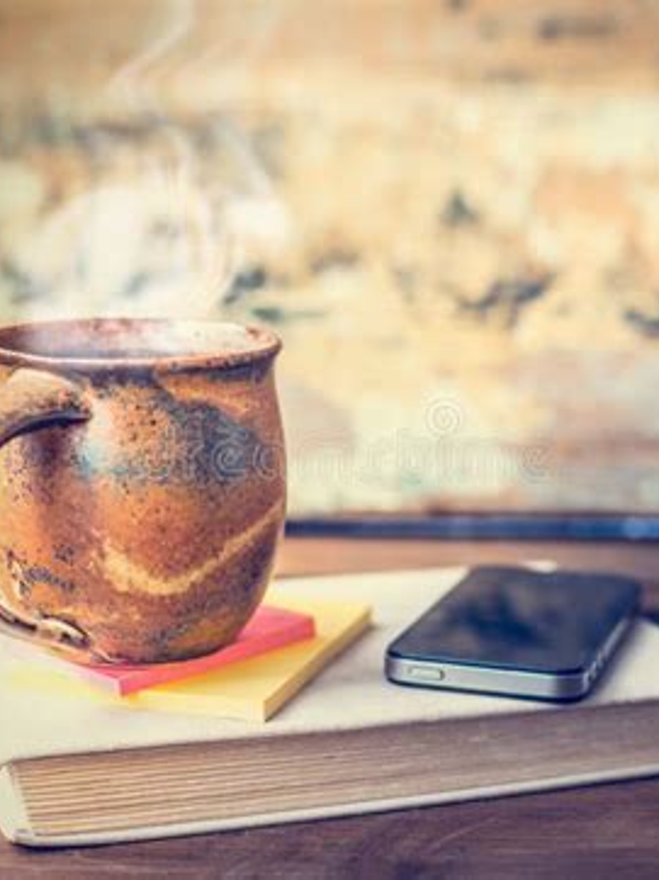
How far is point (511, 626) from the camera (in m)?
0.67
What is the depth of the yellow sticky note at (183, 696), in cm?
62.5
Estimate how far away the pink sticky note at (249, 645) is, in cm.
64.7
